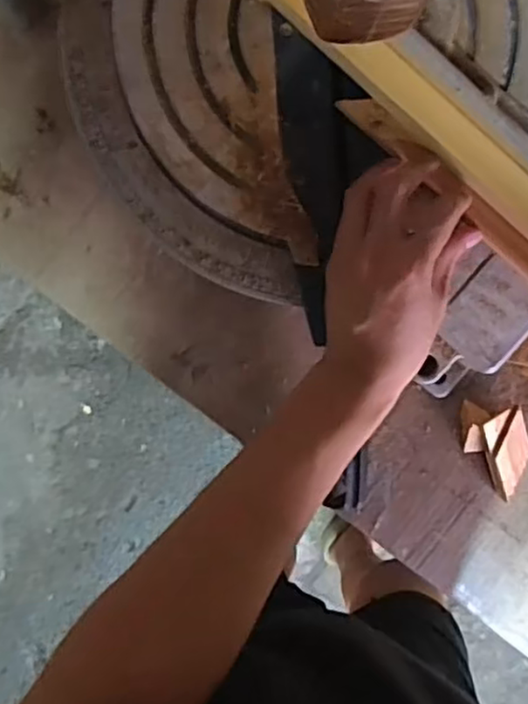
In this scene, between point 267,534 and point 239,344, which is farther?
point 239,344

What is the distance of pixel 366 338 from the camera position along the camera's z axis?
401 millimetres

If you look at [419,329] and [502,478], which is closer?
[419,329]

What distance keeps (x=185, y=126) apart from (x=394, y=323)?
19.4 cm

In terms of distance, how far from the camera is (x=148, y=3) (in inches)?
17.17

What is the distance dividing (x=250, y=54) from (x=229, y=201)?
9.9 centimetres

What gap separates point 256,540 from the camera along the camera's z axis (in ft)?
1.226

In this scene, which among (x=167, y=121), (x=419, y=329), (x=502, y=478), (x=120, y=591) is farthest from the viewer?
(x=502, y=478)

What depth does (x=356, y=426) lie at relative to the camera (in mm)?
414

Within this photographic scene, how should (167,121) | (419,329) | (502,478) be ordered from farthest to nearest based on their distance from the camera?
1. (502,478)
2. (167,121)
3. (419,329)

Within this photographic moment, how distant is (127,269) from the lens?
1.757 ft

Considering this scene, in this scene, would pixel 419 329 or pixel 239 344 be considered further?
pixel 239 344

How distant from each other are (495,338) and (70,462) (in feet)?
3.430

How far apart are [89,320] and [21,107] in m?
0.173

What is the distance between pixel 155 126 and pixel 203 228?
76 millimetres

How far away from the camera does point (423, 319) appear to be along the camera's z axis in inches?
15.83

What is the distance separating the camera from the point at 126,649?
13.01 inches

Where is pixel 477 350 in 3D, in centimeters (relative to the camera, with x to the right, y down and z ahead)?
(14.8, -0.2, 45.7)

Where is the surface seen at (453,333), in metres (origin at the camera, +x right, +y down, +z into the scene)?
(0.131, -0.013, 0.457)

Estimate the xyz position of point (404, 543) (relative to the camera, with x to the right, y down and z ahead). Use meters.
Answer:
(0.116, 0.154, 0.557)

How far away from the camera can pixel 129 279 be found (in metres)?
0.537

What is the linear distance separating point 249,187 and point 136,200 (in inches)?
3.27

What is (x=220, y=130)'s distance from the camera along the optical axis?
445 mm
